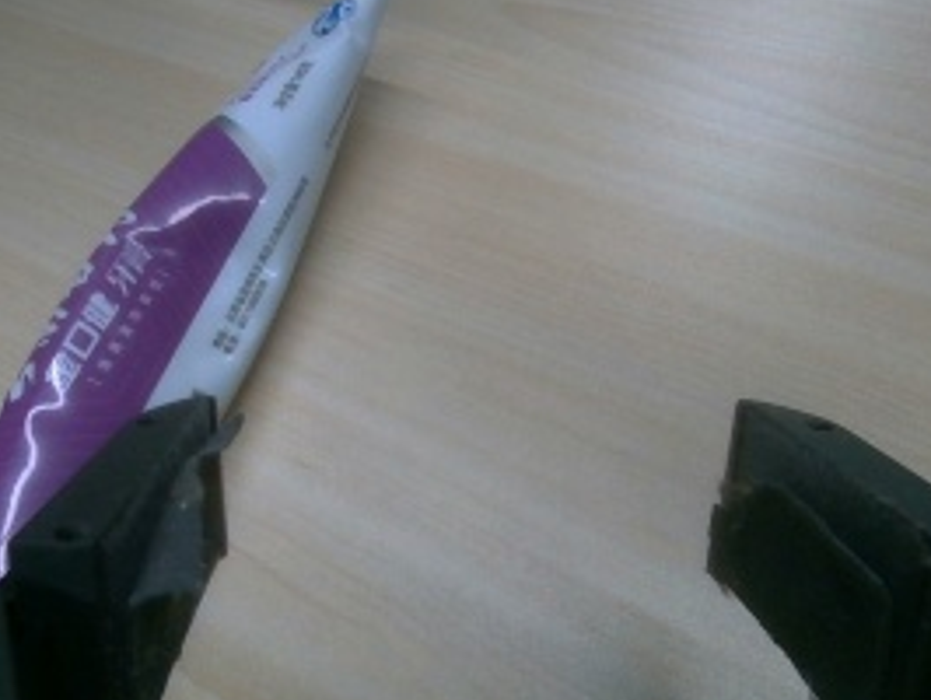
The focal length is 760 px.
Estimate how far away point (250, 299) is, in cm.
15.6
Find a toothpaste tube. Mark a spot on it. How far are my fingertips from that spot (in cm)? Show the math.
Where the fingertips would meet: at (461, 436), depth ≈ 11.2 cm
Toothpaste tube: at (162, 316), depth ≈ 14.5 cm
Forward = object depth - fingertip depth = 14.5 - 11.2 = 3.3 cm
Right of the fingertips ≈ -5.4 cm
Down from the fingertips ≈ -2.1 cm
Distance = √(forward² + right² + down²) = √(3.3² + (-5.4)² + (-2.1)²) = 6.7 cm
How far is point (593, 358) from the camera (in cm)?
16.0
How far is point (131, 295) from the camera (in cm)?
14.4
